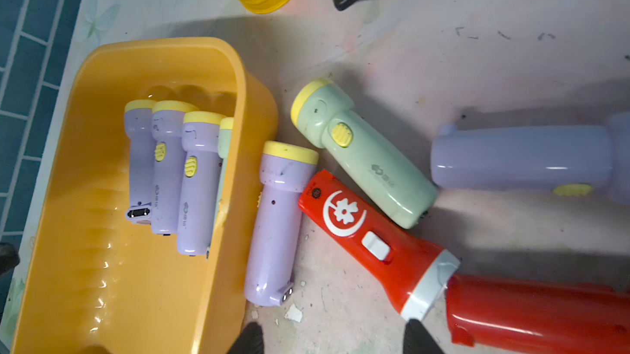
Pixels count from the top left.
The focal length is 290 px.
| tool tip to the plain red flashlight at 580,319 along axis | 0.04 m. |
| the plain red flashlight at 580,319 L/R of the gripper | Right. |
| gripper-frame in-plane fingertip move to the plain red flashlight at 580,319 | Right: 0.13 m, down: 0.04 m. |
